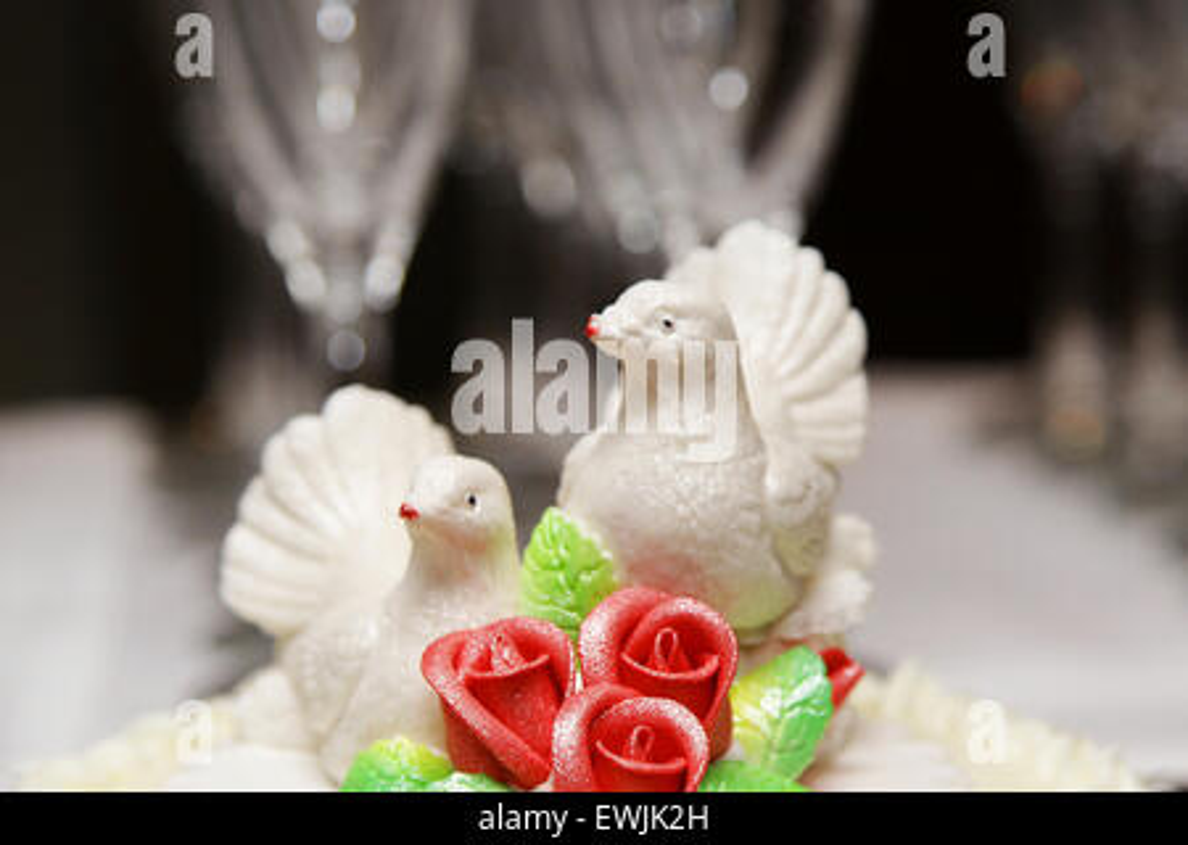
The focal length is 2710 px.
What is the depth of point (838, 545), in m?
0.431
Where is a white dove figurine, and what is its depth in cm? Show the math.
Pixel: (774, 455)
Endpoints: (737, 228), (748, 640)
Apparent size = √((748 - 737)² + (640 - 228)²) = 412 px
Real size ≈ 6.3 cm
Distance from the camera = focal length · real size / apparent size = 2710 · 6.3 / 412 = 41.4 cm
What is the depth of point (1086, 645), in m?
0.566
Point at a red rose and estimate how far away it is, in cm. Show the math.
Pixel: (663, 653)
Endpoints: (592, 611), (729, 701)
Apparent size = √((729 - 592)² + (701 - 611)²) = 164 px
Real size ≈ 2.4 cm
Distance from the camera = focal length · real size / apparent size = 2710 · 2.4 / 164 = 39.7 cm
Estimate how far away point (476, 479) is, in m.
0.396
